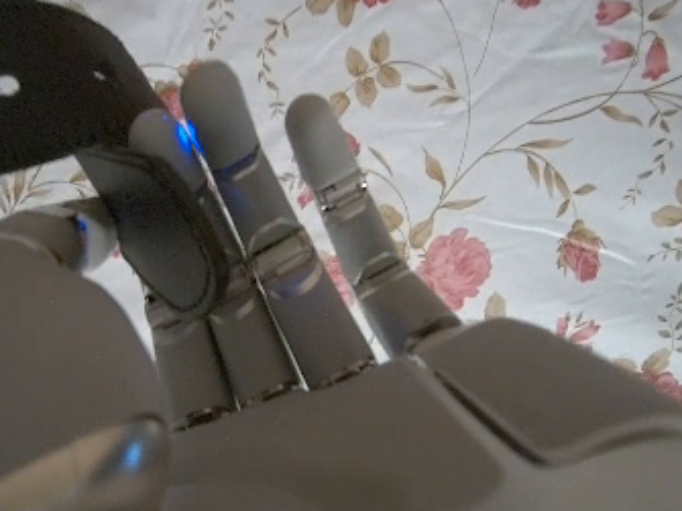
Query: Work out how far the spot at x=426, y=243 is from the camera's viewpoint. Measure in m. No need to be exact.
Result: 0.42
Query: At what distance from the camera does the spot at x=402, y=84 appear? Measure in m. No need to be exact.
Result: 0.38
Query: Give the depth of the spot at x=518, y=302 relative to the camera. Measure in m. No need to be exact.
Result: 0.44
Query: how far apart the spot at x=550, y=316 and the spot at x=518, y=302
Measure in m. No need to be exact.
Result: 0.03
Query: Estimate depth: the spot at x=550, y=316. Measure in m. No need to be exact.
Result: 0.45
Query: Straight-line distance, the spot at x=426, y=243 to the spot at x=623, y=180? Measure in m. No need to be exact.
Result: 0.15
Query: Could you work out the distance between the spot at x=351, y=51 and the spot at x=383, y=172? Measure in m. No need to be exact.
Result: 0.09
